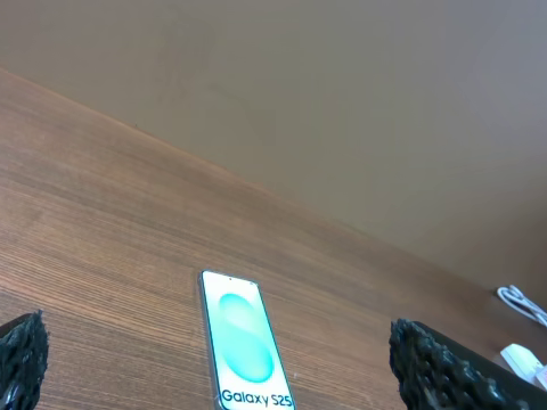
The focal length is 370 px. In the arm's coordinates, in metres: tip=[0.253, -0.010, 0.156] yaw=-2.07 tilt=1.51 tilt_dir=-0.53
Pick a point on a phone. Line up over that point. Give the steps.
Phone: at (253, 387)
Where the gripper would land: below the image
Error right in the image ≈ 0.109 m
Error up in the image ≈ 0.118 m
Image right, in the arm's axes = (cos(yaw), sin(yaw)) = (cos(-2.07), sin(-2.07)) = (-0.479, -0.878)
Image up, in the arm's axes = (-sin(yaw), cos(yaw)) = (0.878, -0.479)
Move = error right × image right + error up × image up = 0.109 × (-0.479, -0.878) + 0.118 × (0.878, -0.479) = (0.051, -0.152) m
Goal = tip + move = (0.253, -0.010) + (0.051, -0.152) = (0.304, -0.162) m
Length of the move = √(0.051² + (-0.152)²) = 0.160 m
Lined up to begin with (within 0.02 m)? 0.160 ≥ 0.02, so no
